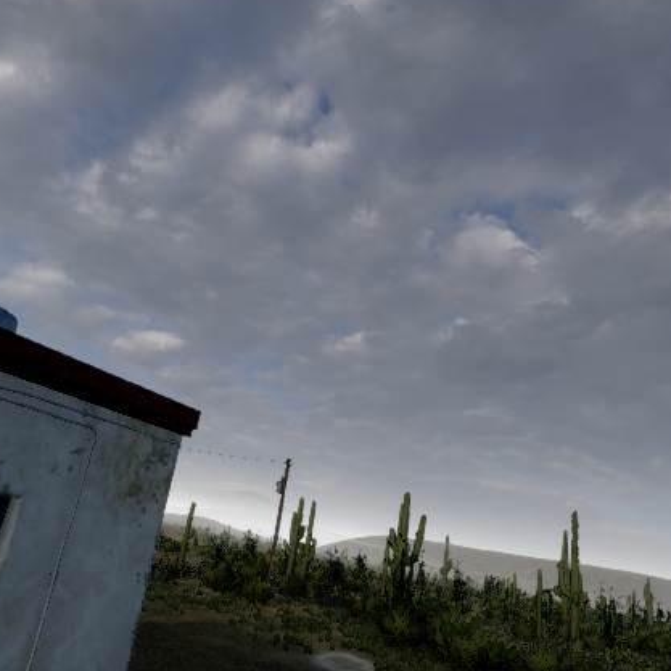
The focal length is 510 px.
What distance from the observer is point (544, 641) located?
38.4 m

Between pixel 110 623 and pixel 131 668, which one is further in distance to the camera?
pixel 131 668

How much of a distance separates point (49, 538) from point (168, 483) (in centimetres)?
119

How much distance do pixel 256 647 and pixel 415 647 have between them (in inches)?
444

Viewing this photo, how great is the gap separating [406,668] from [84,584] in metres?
16.9

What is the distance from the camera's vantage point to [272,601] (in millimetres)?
28573

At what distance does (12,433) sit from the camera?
331cm

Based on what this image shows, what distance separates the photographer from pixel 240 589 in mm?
28582

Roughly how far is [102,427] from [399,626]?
23247 mm

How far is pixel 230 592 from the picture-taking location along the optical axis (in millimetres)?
26067

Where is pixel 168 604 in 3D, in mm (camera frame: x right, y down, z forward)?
(-7162, 11533, 20627)

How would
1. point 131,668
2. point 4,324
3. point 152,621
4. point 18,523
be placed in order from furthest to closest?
point 152,621
point 131,668
point 4,324
point 18,523

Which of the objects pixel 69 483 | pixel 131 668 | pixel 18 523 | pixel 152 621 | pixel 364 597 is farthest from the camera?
pixel 364 597

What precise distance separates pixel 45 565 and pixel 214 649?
14.0 metres

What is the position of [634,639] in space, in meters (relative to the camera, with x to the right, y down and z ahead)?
(25.61, 26.58, 45.91)

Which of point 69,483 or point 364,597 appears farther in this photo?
point 364,597

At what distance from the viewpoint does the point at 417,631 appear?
23.3 meters

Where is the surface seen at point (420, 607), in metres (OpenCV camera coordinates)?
(5.60, 18.48, 34.35)

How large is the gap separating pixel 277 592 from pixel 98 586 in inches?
1341

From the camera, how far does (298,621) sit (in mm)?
23170

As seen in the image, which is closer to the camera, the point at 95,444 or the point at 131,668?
the point at 95,444

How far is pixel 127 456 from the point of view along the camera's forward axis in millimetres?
4158

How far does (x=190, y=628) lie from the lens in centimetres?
1763
